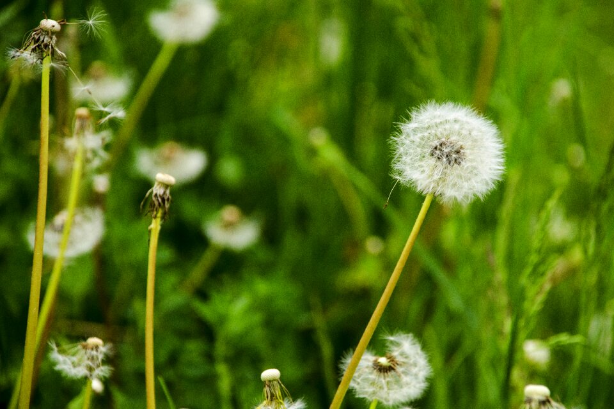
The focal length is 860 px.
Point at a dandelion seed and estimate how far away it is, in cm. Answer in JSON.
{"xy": [448, 152], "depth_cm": 33.0}
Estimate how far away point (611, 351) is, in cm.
46.8
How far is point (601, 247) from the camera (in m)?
0.449
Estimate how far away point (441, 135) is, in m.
0.337
